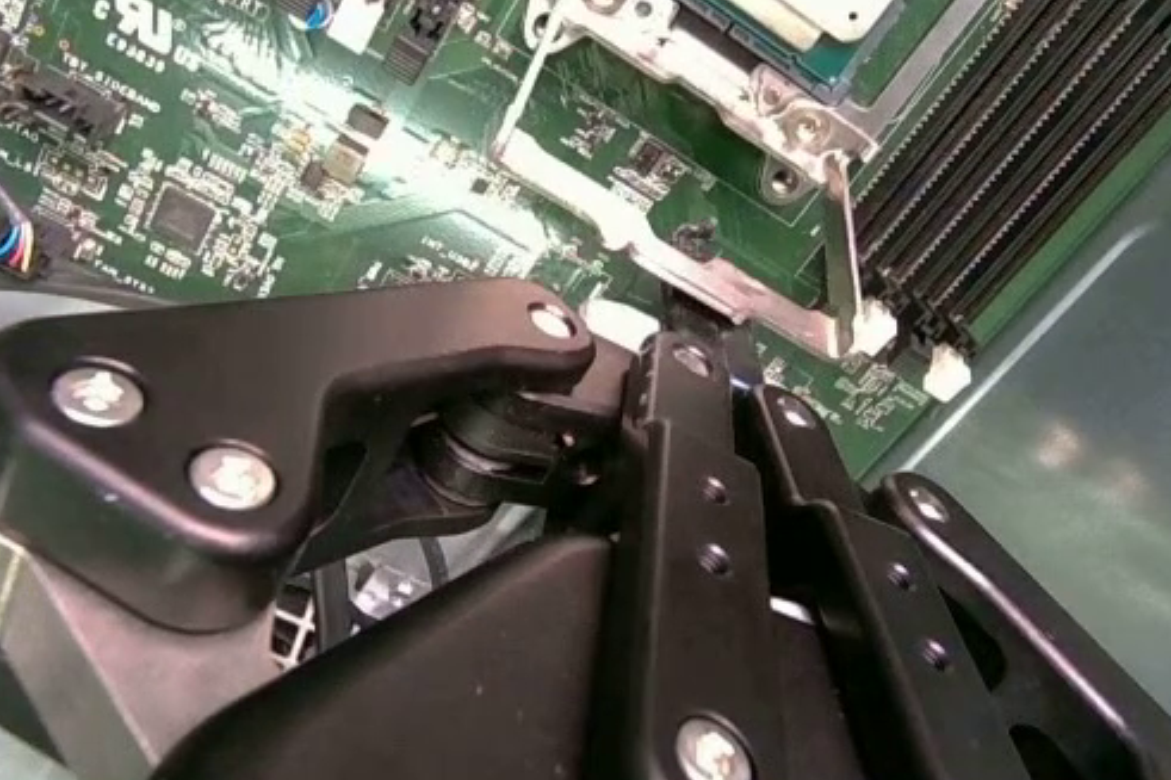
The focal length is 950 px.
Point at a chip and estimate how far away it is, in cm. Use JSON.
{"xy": [182, 220], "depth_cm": 19.5}
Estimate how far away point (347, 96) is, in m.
0.184
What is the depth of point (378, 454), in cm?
10.2
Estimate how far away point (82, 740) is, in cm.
6.6
